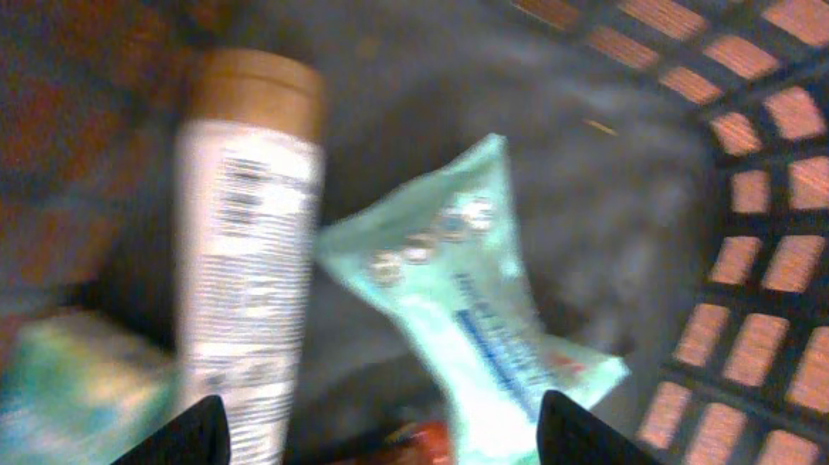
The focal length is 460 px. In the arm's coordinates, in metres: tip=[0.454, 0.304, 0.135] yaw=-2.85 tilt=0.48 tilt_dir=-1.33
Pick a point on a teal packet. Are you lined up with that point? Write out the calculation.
Teal packet: pixel (420, 254)
Going straight down, the gripper lands at: (378, 338)
Error right in the picture ~ 0.015 m
Error up in the picture ~ 0.036 m
Picture right, in the arm's axes = (cos(yaw), sin(yaw)) = (cos(-2.85), sin(-2.85)) = (-0.958, -0.287)
Picture up, in the arm's axes = (-sin(yaw), cos(yaw)) = (0.287, -0.958)
Move = error right * picture right + error up * picture up = 0.015 * (-0.958, -0.287) + 0.036 * (0.287, -0.958) = (-0.004, -0.039) m
New position = tip + move = (0.454, 0.304) + (-0.004, -0.039) = (0.450, 0.265) m
Length of the move = sqrt((-0.004)**2 + (-0.039)**2) = 0.039 m
Lined up (within 0.02 m)? 0.039 >= 0.02, so no
